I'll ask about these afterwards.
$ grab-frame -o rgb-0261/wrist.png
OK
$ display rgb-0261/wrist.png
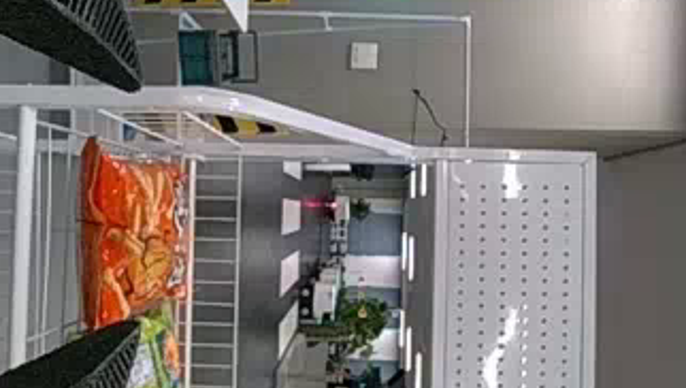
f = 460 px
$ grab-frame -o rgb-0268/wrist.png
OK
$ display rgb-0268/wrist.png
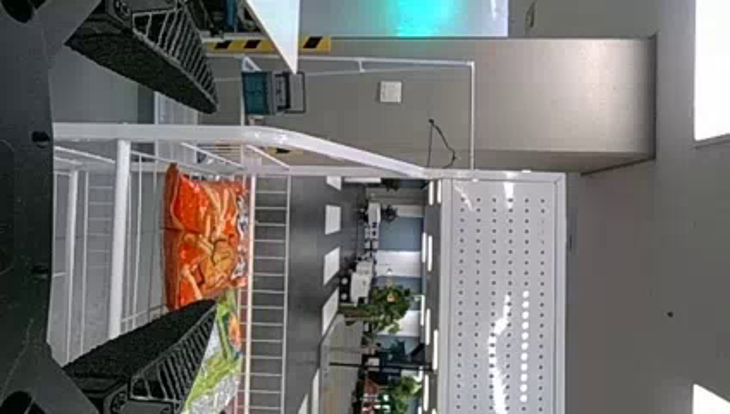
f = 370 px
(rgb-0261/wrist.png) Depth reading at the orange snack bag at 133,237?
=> 1.2 ft
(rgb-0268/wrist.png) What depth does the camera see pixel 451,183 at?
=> 1.9 ft
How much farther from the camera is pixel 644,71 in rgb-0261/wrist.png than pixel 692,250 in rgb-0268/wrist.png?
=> 1.1 ft
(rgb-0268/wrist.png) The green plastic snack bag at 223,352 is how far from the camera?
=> 1.6 ft
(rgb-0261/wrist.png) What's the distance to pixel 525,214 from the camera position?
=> 1.9 ft
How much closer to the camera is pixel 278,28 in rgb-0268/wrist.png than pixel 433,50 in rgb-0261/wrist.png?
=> 3.3 ft
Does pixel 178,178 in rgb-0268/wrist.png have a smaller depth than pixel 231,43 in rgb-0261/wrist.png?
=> yes
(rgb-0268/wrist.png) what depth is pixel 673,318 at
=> 6.4 ft
